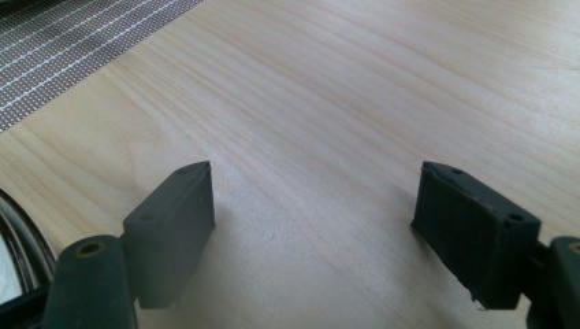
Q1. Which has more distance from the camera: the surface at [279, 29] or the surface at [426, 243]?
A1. surface at [279, 29]

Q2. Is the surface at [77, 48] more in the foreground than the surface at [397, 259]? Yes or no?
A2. No.

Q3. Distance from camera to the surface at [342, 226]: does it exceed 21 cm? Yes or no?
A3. No.

